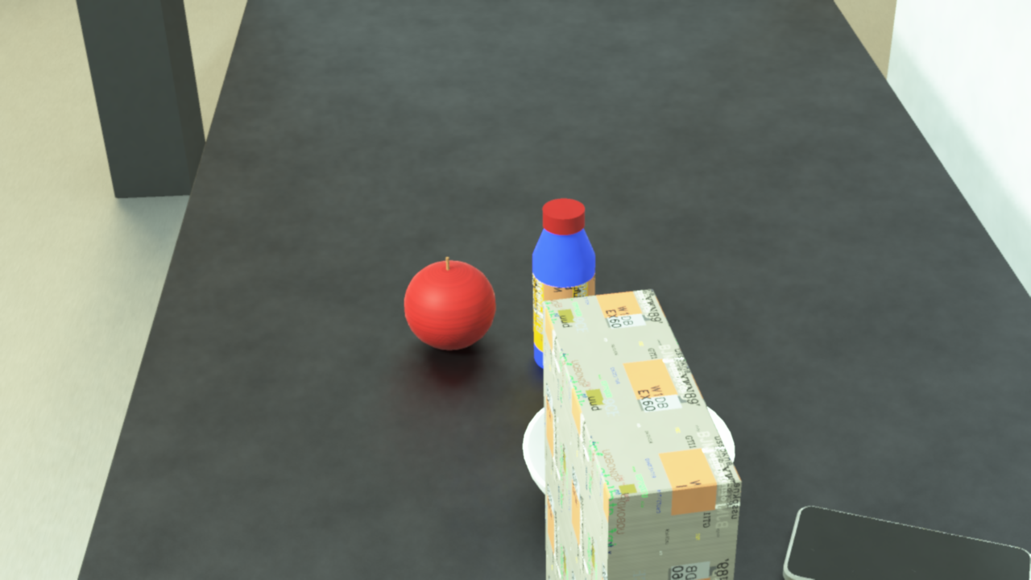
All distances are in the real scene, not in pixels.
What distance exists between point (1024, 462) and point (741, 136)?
514 mm

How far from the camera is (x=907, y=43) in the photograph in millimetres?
1835

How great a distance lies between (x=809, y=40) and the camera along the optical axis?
1.572 m

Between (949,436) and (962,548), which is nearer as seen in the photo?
(962,548)

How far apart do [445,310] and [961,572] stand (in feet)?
1.323

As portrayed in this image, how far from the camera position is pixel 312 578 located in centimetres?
87.7

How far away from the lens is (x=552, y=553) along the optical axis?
0.814 m

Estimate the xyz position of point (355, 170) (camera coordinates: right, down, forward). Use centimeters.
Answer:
(-15.1, -11.3, 133.4)

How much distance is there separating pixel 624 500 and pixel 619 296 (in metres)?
0.160

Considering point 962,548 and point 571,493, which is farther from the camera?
point 962,548

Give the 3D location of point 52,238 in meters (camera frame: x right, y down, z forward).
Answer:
(-0.820, -0.091, 2.499)

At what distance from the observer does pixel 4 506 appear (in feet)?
6.228

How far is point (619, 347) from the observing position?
710 mm

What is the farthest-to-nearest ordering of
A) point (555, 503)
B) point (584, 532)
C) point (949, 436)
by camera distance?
point (949, 436) → point (555, 503) → point (584, 532)

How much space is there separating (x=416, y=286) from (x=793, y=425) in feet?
0.964

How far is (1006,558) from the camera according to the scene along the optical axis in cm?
86.7

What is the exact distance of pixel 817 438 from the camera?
0.982 metres

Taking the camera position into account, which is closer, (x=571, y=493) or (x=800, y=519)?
(x=571, y=493)

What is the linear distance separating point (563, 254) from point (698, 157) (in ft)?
1.249

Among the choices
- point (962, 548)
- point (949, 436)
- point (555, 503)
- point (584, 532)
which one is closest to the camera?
point (584, 532)

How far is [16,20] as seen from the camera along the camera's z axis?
3381 mm

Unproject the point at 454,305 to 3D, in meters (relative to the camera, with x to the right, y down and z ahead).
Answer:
(-0.045, 0.012, 1.042)

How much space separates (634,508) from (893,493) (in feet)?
1.217
